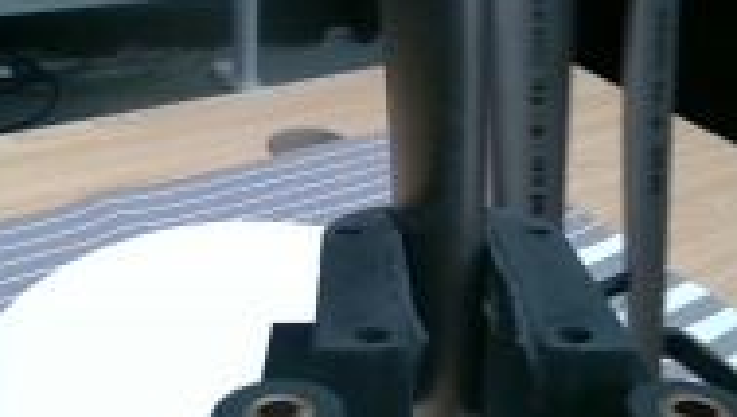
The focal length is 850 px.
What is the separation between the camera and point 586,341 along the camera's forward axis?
79 millimetres

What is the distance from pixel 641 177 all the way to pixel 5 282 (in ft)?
1.006

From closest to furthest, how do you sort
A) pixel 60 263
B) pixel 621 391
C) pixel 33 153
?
pixel 621 391, pixel 60 263, pixel 33 153

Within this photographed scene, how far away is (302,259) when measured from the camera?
1.229ft

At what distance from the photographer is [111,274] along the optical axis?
0.348 meters

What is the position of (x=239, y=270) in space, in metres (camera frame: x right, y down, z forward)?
(-0.056, 0.027, 0.368)

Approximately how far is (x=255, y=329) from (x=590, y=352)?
277 mm

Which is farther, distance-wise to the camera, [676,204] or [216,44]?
[216,44]

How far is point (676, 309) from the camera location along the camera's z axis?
0.388 meters

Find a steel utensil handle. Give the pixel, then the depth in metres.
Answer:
(434, 1), 0.085 metres

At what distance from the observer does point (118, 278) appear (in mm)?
349

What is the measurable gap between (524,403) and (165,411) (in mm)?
242

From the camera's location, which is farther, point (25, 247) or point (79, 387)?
point (25, 247)

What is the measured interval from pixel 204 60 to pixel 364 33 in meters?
0.508

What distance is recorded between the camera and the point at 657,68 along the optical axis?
5.11 inches

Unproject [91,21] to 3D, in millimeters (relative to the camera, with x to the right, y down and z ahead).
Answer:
(-689, -465, 2104)

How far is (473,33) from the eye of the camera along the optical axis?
0.087 m

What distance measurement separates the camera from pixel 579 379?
7.6cm
